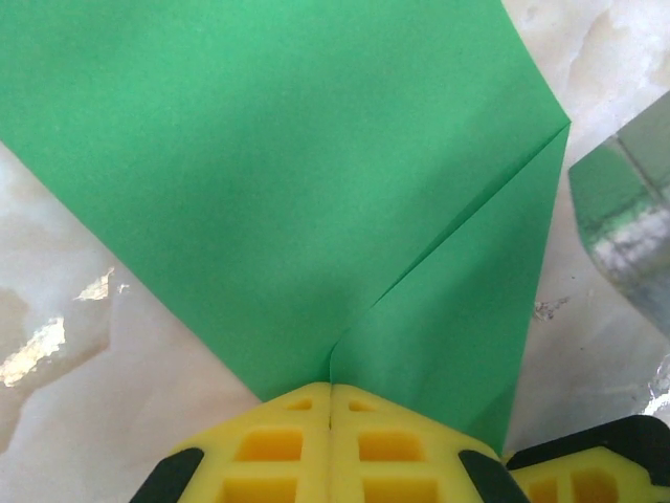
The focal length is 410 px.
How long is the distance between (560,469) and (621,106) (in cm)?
9.0

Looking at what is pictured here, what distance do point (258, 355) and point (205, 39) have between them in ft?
0.21

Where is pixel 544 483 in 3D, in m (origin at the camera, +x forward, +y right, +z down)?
(0.090, 0.048, 0.050)

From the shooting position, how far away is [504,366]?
10.7 cm

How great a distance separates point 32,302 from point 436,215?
0.272 ft

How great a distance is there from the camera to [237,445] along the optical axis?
6.6 cm

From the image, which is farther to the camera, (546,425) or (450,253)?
(546,425)

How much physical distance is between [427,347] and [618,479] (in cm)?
4.3

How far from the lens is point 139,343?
81mm

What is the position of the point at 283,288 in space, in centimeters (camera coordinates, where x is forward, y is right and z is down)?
(8.7, -0.9, 0.7)

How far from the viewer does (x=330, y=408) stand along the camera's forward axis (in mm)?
78

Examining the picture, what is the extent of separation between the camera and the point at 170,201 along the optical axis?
78 millimetres

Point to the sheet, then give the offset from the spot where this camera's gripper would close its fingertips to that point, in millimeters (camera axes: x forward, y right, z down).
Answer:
[305,178], offset (-9, -6, -50)

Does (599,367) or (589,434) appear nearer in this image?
(589,434)

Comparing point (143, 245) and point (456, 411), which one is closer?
point (143, 245)

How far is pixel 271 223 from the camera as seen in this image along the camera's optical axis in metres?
0.08

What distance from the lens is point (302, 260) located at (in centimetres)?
8.7

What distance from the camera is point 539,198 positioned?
0.10 metres
